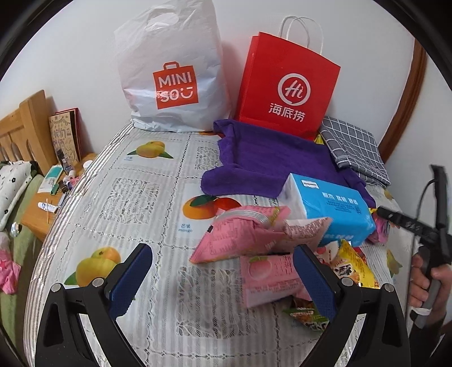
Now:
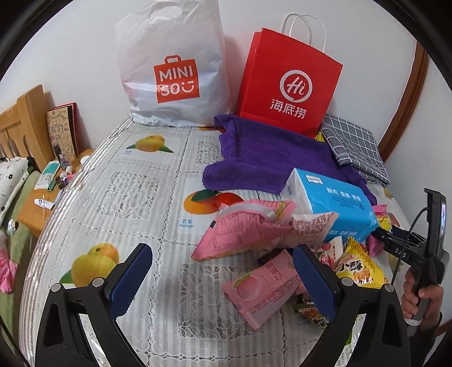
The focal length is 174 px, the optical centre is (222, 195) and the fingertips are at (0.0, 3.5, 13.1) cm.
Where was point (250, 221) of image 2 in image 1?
[244, 227]
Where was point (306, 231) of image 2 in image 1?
[299, 236]
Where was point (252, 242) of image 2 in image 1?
[246, 247]
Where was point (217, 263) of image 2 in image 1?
[214, 266]
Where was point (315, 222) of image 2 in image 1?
[309, 227]
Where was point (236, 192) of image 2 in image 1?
[234, 197]
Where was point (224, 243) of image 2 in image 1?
[219, 248]
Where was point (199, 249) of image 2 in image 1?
[196, 253]
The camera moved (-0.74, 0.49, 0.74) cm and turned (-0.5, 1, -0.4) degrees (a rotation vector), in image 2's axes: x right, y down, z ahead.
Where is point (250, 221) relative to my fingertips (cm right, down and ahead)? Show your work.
Match in image 1: (244, 227)
Lens distortion: small
Without the rotation = (244, 227) rotated by (0.5, -1, 0.4) degrees = (241, 226)
Disparity in x = 241 - 250 = -9 px, too small to triangulate
Estimated depth ≈ 15.0 cm
Right of the camera = (x - centre x) × depth / focal length = (250 - 222) × 15.0 / 174 = 2.4 cm
Down from the camera = (y - centre y) × depth / focal length = (221 - 195) × 15.0 / 174 = 2.2 cm
Offset = (right, down, depth) - fingertips = (2.4, 2.2, 15.0) - (0.0, 3.5, 13.1) = (2.4, -1.3, 1.9) cm
Is that point where the fingertips would close? no
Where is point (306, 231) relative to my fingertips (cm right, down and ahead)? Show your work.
Match in image 1: (299, 236)
Lens distortion: too large to triangulate
Estimated depth ≈ 15.3 cm
Right of the camera ≈ 8.2 cm
Down from the camera ≈ 3.5 cm
Offset = (right, down, depth) - fingertips = (8.2, 3.5, 15.3) - (0.0, 3.5, 13.1) = (8.2, 0.0, 2.2) cm
Is that point where the fingertips would close? no
